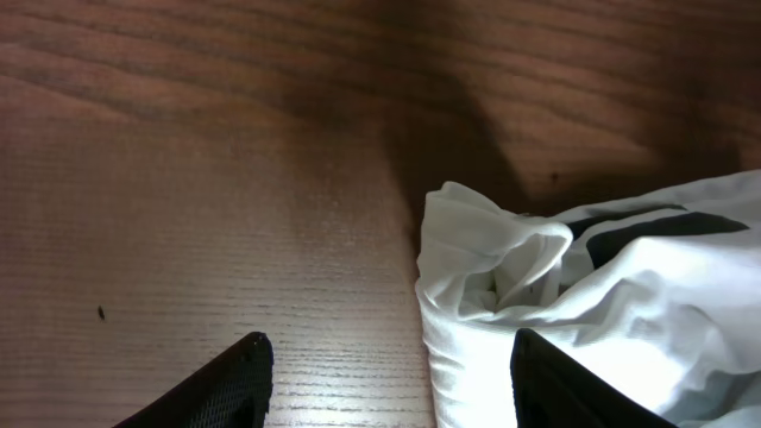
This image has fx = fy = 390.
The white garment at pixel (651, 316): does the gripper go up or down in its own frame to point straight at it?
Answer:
Down
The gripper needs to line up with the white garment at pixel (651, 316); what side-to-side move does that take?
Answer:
Right by 10.4 centimetres
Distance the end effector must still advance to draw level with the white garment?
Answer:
4.5 centimetres
